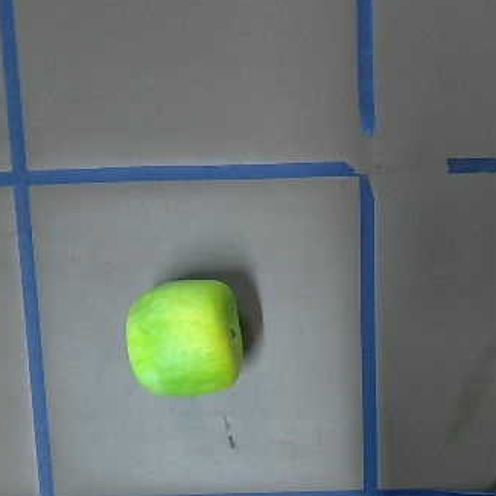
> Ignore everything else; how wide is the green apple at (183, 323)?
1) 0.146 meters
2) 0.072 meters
2) 0.072 meters
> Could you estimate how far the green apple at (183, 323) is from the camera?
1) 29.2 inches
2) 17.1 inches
2) 17.1 inches
